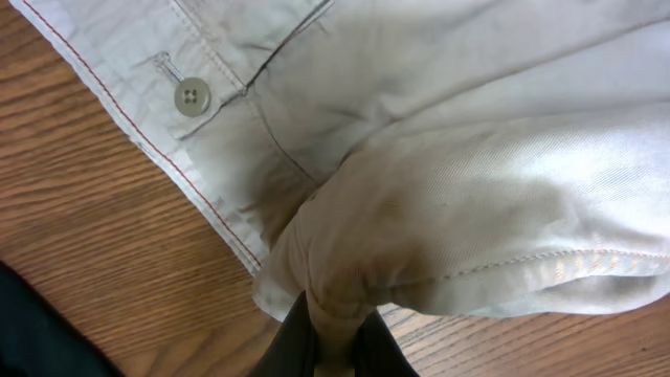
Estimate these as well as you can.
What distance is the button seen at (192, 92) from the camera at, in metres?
Close to 0.164 m.
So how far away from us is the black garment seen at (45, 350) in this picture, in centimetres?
Close to 18.3 cm.
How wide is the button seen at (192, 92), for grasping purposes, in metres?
Close to 0.018 m.
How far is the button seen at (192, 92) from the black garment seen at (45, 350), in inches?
~6.4 in
